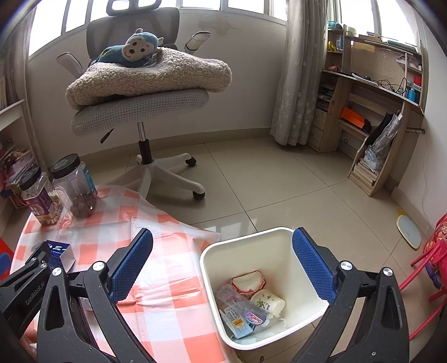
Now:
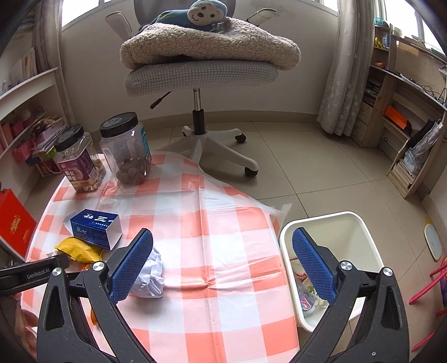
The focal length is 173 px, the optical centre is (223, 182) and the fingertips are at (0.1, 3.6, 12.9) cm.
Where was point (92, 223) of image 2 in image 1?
[51, 251]
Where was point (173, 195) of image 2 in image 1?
[112, 225]
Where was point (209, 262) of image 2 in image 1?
[137, 283]
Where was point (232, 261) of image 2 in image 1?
[155, 281]
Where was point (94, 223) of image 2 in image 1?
[52, 251]
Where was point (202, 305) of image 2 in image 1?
[133, 318]
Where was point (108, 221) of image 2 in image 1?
[62, 250]
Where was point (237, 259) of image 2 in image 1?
[159, 280]
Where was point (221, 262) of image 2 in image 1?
[146, 282]
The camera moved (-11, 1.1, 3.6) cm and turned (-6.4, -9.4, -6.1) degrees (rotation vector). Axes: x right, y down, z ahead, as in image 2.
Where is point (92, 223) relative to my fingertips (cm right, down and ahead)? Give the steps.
In image 1: (51, 251)
Lens distortion: too large to triangulate
Depth by eye ≈ 24.2 cm
Right of the camera ≈ -23.9 cm
Down from the camera ≈ 7.5 cm
From the fingertips = (right, down, depth) − fingertips = (-23.9, 7.5, 24.2) − (0.1, 3.6, 12.9) = (-24.0, 3.9, 11.3) cm
Would closing now pinch that exact spot? no
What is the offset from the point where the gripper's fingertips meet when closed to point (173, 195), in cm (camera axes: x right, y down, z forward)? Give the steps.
In image 1: (112, 225)
Lens distortion: too large to triangulate
Depth by eye ≈ 36.4 cm
Right of the camera ≈ -10.9 cm
Down from the camera ≈ 2.8 cm
From the fingertips = (right, down, depth) − fingertips = (-10.9, 2.8, 36.4) − (0.1, 3.6, 12.9) = (-11.0, -0.8, 23.5) cm
Would closing now pinch that exact spot? no
